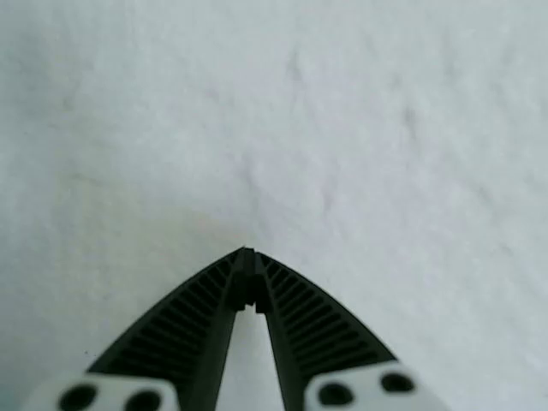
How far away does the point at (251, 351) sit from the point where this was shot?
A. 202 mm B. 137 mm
B
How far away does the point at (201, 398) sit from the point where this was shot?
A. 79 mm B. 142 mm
A
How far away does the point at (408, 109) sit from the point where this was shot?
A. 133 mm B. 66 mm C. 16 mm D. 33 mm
A
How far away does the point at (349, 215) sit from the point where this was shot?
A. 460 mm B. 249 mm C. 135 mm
C
